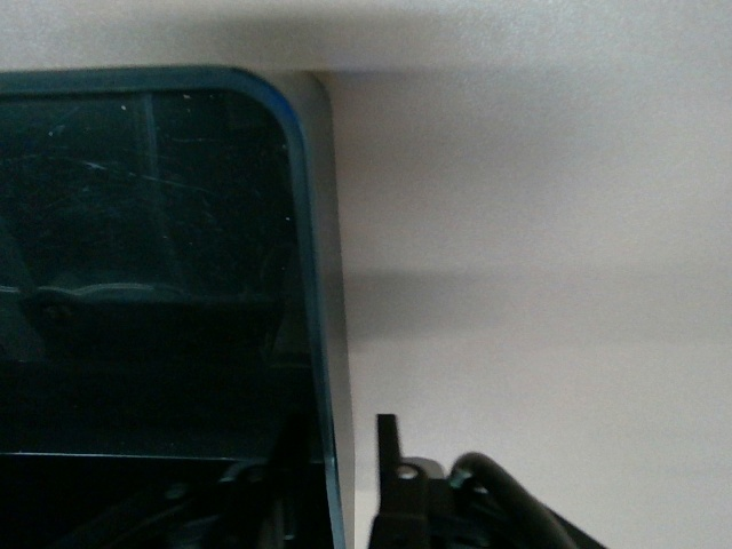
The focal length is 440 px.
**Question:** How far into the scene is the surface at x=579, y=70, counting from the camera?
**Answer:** 14.9 cm

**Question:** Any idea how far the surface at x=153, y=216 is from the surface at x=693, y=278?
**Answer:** 22.8 cm

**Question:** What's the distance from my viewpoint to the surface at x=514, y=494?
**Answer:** 10.5 cm

